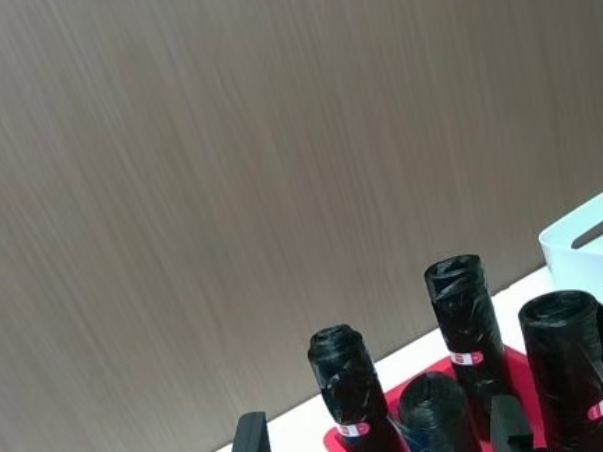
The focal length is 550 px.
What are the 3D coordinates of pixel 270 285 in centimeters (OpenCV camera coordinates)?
(-3.1, 6.2, 57.6)

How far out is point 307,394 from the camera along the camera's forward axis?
61.0 centimetres

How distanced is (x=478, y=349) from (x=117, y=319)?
328mm

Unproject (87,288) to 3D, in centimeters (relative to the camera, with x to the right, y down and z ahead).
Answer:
(-19.3, 5.7, 51.6)

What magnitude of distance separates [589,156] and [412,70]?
0.975 feet

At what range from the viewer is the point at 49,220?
19.67 inches

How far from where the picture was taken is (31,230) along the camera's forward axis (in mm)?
496

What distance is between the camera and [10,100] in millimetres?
479

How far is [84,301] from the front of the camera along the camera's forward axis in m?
0.52

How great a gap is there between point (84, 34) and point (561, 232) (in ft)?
1.64

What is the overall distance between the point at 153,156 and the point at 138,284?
120 millimetres

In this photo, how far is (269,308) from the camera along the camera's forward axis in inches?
22.79

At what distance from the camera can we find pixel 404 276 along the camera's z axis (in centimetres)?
63.2

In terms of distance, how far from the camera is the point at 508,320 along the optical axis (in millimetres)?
630

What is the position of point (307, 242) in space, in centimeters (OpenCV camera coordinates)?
(0.7, 1.8, 58.3)

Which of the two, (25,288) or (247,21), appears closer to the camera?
(25,288)

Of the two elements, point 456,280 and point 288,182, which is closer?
point 456,280

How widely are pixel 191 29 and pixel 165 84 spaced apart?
0.182 ft

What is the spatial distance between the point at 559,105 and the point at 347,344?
0.47 metres

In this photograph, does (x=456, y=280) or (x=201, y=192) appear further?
(x=201, y=192)

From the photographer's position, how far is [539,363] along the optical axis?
1.065ft

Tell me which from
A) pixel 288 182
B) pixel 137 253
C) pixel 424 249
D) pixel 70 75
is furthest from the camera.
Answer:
pixel 424 249

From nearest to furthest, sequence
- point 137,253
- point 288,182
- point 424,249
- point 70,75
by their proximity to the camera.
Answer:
point 70,75, point 137,253, point 288,182, point 424,249
